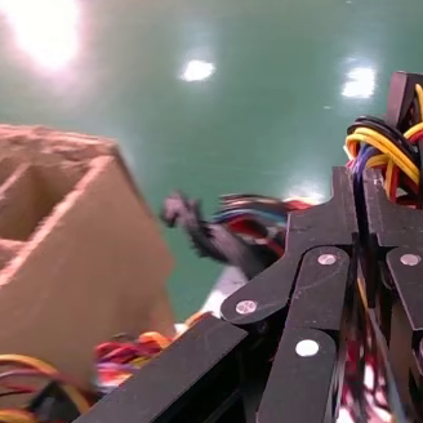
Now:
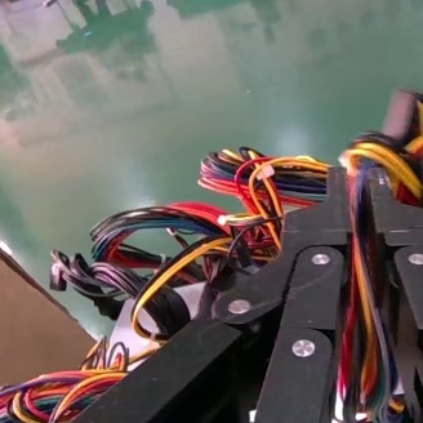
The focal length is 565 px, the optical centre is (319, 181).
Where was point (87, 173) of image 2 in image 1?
[165, 20]
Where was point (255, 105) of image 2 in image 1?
[348, 15]
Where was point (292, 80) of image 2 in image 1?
[392, 3]
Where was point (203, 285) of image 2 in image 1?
hidden
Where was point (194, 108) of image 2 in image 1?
out of view
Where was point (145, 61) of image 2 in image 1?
out of view
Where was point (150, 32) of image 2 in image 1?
out of view
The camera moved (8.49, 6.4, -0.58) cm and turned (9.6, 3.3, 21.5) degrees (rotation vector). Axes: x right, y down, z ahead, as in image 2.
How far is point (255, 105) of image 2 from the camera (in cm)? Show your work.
Match in image 1: (348, 15)
Lens distortion: small
Without the rotation = (348, 15) rotated by (-9.6, -3.3, -21.5) degrees = (272, 118)
Shift in x = 272 - 255 = 17 px
Pixels from centre = 272 - 319 = -47 px
Depth = (focal length × move right - pixels from centre × move ahead) / shift = (565 × 8.49 - (-47) × (-0.58)) / 17 = (4796.85 - 27.26) / 17 = 4769.59 / 17 = 280.6 cm
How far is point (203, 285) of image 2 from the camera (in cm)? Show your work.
Match in image 1: hidden, so can't triangulate
Depth by eye ≈ 33.6 cm
